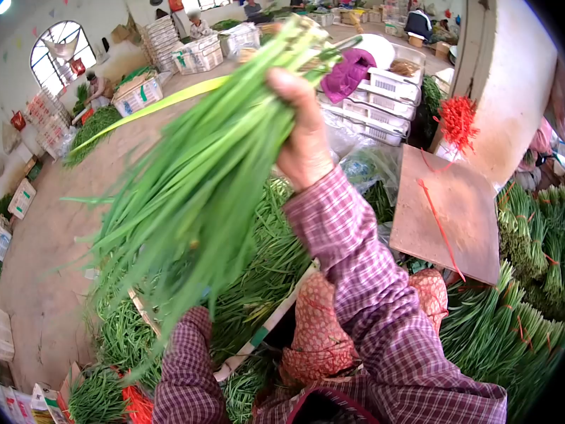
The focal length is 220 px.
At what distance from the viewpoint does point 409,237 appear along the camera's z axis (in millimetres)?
596

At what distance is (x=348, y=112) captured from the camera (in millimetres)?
1109

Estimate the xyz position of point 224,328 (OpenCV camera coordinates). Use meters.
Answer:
(-0.149, 0.310, 0.502)

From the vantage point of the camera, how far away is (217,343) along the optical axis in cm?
48.1

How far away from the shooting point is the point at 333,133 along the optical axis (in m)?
1.113

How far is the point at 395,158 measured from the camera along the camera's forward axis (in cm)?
97.0

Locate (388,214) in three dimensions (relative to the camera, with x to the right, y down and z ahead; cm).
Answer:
(48.2, 1.5, 90.0)

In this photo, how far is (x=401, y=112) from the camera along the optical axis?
38.43 inches

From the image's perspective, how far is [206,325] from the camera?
0.495 m

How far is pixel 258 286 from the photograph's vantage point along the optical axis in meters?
0.582

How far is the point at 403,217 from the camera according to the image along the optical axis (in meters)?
0.645
